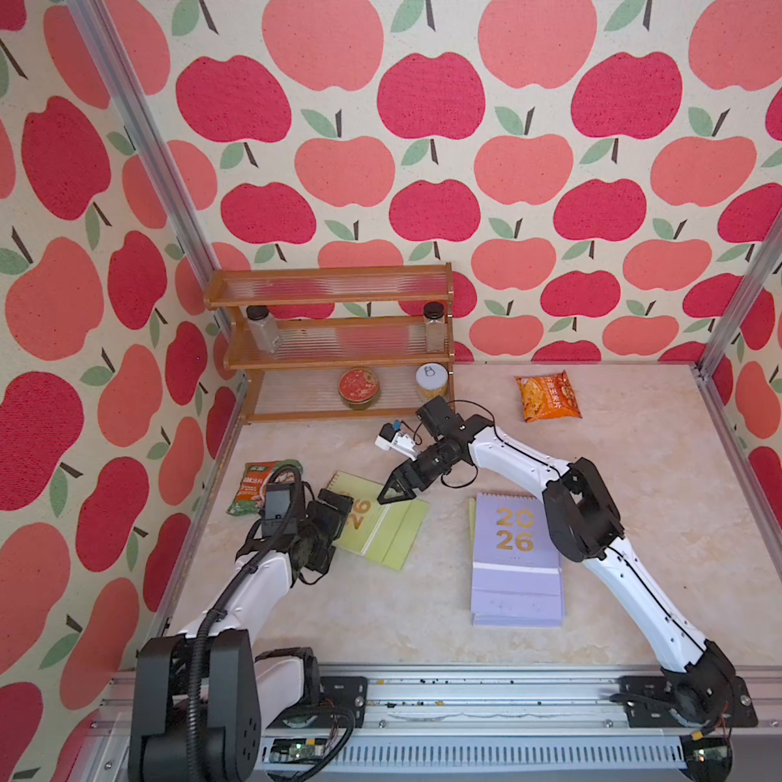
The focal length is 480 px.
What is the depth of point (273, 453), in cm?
107.5
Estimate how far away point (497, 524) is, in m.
0.872
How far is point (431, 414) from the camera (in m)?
0.887
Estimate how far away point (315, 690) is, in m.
0.683
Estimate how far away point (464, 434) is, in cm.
82.1
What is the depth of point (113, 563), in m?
0.772
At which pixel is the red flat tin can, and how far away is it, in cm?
(358, 388), 112.0 cm
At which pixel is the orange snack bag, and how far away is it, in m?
(539, 393), 1.116 m
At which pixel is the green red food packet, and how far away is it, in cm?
(255, 474), 100.2 cm
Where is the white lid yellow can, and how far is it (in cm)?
(431, 376), 111.7 cm
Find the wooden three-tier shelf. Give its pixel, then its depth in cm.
(354, 338), 119.4 cm
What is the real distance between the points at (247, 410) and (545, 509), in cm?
77.2
